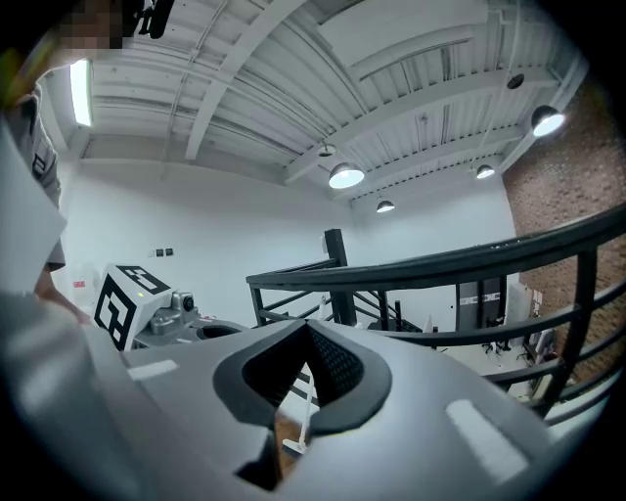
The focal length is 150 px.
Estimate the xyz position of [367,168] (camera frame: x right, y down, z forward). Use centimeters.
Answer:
(149.9, -204.0, 348.3)

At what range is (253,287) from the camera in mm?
855

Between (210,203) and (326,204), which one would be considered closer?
(210,203)

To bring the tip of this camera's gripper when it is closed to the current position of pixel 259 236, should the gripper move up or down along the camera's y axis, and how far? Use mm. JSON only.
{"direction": "up", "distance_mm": 222}

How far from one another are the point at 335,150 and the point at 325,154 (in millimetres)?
154

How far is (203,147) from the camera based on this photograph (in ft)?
5.822

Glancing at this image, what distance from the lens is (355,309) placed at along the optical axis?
1.725 metres

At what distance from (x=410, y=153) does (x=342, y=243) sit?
3.170m

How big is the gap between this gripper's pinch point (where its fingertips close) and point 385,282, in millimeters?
340

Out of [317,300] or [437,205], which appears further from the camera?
[437,205]

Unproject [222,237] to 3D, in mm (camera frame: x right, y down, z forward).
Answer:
(-1277, -130, 1961)

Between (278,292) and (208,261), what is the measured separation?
4.112 feet

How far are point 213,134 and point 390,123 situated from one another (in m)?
2.600

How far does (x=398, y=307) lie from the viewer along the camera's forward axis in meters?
3.833

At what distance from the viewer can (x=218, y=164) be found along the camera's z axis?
6.468 feet

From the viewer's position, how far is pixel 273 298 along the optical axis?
242.4 cm

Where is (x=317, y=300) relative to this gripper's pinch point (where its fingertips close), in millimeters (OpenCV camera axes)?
(169, 1204, 3160)

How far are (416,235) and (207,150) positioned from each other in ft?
19.450

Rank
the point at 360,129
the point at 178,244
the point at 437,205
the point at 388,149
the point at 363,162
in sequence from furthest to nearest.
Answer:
the point at 437,205 > the point at 363,162 > the point at 388,149 > the point at 360,129 > the point at 178,244

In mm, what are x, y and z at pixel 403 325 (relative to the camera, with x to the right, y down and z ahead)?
(3142, 2672, 4145)

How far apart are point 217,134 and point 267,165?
3.835 ft

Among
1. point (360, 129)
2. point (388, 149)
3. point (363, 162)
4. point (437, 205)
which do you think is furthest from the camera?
point (437, 205)

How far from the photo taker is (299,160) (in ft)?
8.730

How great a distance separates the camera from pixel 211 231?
6.070 feet

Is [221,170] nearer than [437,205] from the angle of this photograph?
Yes

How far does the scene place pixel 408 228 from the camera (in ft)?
14.823

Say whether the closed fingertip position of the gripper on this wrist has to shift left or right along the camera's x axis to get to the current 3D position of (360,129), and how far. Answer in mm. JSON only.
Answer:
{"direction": "right", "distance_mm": 768}
